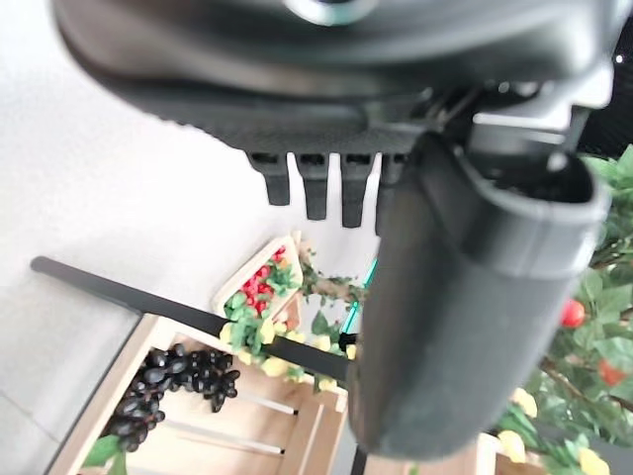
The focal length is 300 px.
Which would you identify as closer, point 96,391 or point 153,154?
point 96,391

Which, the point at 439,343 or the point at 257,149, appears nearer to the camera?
the point at 439,343

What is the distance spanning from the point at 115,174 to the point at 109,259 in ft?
0.64

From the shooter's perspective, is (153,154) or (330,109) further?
(153,154)

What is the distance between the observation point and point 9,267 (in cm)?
51.9

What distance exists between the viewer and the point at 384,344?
0.07 meters

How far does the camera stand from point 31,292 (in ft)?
1.82

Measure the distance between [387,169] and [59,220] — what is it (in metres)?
0.74

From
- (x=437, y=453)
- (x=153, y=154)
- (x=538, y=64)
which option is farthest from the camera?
(x=153, y=154)

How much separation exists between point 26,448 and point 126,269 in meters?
0.40

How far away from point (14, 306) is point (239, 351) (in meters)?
0.46

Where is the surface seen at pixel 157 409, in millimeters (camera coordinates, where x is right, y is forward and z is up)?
(-254, 432, -237)

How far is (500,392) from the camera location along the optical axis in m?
0.07

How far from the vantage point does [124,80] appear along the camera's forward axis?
52 millimetres

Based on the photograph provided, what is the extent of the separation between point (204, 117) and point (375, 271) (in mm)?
51

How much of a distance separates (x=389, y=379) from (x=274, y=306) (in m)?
1.26

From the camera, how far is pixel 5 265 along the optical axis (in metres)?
0.51

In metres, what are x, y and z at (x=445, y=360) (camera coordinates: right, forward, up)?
(0.024, 0.062, -0.024)

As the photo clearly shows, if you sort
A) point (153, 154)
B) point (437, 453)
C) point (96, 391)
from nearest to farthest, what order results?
point (437, 453) < point (96, 391) < point (153, 154)

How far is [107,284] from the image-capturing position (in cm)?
51.4

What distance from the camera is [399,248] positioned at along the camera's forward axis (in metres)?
0.06

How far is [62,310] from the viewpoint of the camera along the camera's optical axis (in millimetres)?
609

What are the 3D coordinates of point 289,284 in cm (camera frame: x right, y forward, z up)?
(-19.8, 138.4, -17.5)
